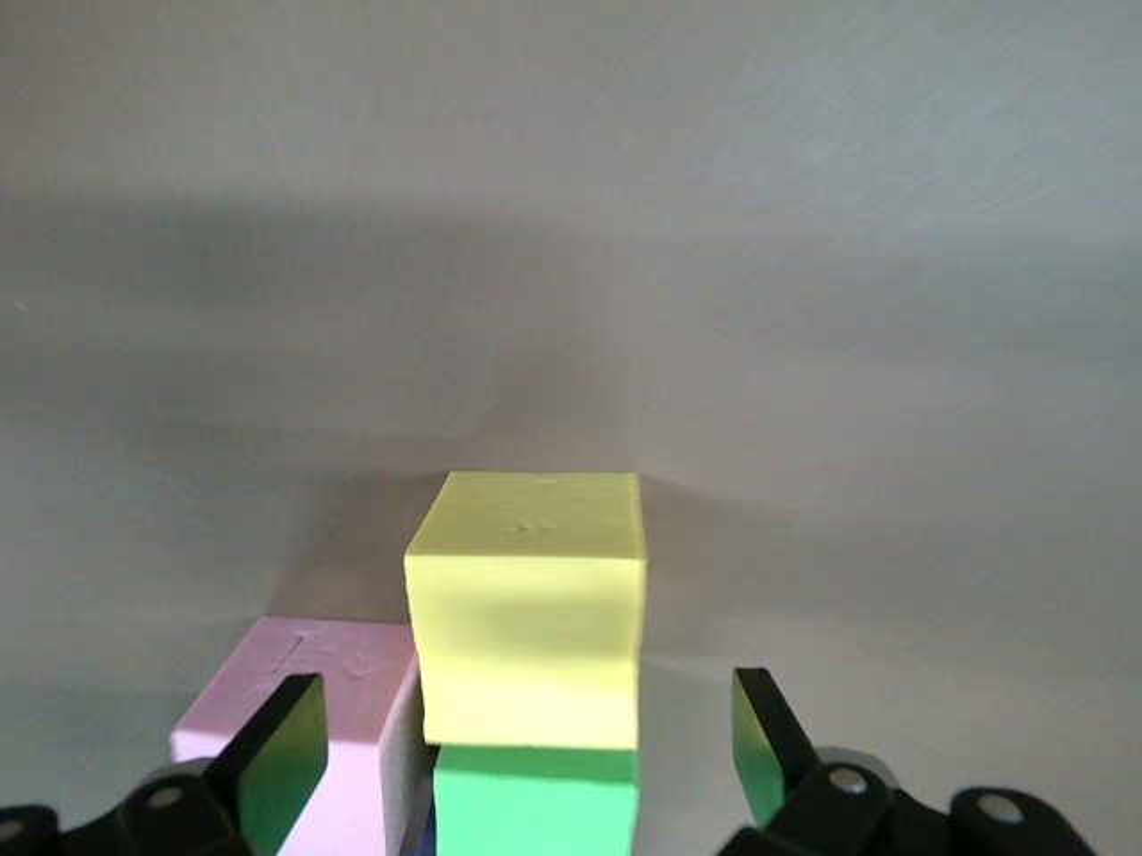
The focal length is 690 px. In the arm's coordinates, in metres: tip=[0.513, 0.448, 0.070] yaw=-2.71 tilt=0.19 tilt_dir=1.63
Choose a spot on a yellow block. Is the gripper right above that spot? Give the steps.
Yellow block: pixel (529, 605)
Spot straight below the gripper: (535, 653)
Gap right in the image ≈ -0.001 m
Gap up in the image ≈ 0.014 m
Image right, in the arm's axes = (cos(yaw), sin(yaw)) = (cos(-2.71), sin(-2.71)) = (-0.908, -0.418)
Image up, in the arm's axes = (-sin(yaw), cos(yaw)) = (0.418, -0.908)
Move = gap right * image right + gap up * image up = -0.001 * (-0.908, -0.418) + 0.014 * (0.418, -0.908) = (0.007, -0.012) m
New position = tip + move = (0.513, 0.448) + (0.007, -0.012) = (0.520, 0.436) m
Distance to move = sqrt(0.007^2 + (-0.012)^2) = 0.014 m
Lined up (within 0.02 m)? 0.014 < 0.02, so yes
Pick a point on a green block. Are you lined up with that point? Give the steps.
Green block: pixel (536, 792)
Spot straight below the gripper: (535, 653)
Gap right in the image ≈ -0.002 m
Gap up in the image ≈ -0.044 m
Image right, in the arm's axes = (cos(yaw), sin(yaw)) = (cos(-2.71), sin(-2.71)) = (-0.908, -0.418)
Image up, in the arm's axes = (-sin(yaw), cos(yaw)) = (0.418, -0.908)
Move = gap right * image right + gap up * image up = -0.002 * (-0.908, -0.418) + (-0.044) * (0.418, -0.908) = (-0.017, 0.041) m
New position = tip + move = (0.513, 0.448) + (-0.017, 0.041) = (0.496, 0.489) m
Distance to move = sqrt((-0.017)^2 + 0.041^2) = 0.044 m
Lined up (within 0.02 m)? 0.044 >= 0.02, so no
